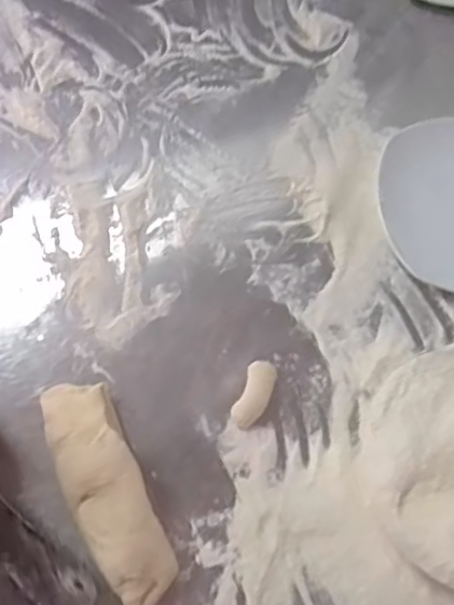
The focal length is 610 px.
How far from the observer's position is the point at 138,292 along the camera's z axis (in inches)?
22.71

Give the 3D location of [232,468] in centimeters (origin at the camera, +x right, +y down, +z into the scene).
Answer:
(0.2, 13.9, 55.3)

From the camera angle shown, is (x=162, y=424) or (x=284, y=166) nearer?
(x=162, y=424)

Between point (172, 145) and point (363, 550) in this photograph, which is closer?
point (363, 550)

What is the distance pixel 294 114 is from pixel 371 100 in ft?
0.29

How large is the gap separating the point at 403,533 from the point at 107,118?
467 mm

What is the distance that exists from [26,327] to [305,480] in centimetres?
28.2

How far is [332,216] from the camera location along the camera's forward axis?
612 mm

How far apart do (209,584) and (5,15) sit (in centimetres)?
61.4

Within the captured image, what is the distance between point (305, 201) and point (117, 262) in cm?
19.8

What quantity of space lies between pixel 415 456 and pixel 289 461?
0.11m

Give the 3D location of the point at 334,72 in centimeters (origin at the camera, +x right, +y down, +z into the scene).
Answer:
(11.9, -26.0, 66.9)

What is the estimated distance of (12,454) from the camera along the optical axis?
1.745ft

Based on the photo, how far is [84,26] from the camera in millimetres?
652

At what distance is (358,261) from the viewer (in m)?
0.61

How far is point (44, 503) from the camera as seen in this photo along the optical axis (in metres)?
0.54

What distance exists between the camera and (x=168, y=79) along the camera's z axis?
25.44 inches

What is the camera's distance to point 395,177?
623 millimetres

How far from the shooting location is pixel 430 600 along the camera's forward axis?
539mm

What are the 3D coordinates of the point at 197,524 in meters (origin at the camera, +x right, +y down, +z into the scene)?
(-0.027, 0.182, 0.542)
